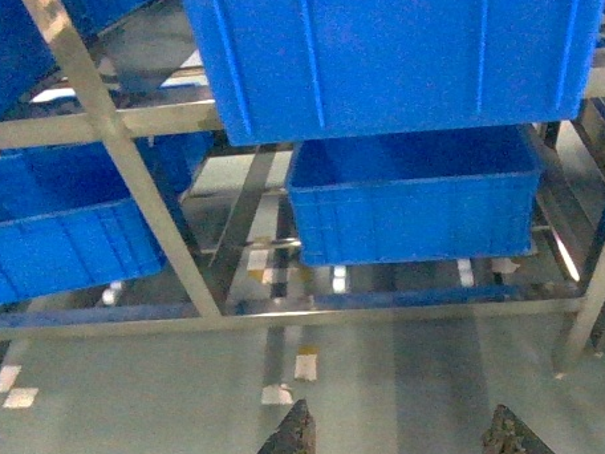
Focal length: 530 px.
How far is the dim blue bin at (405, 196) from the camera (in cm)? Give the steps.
True size ≈ 41.0 cm
Edge pixels: (292, 203), (536, 189)
Size in the image = √((536 − 292)² + (203 − 189)²) = 244 px
Depth = focal length × true size / size in the image = 530 × 41.0 / 244 = 89.1 cm
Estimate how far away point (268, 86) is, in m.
0.45
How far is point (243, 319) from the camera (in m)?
0.95
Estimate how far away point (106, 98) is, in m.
0.61
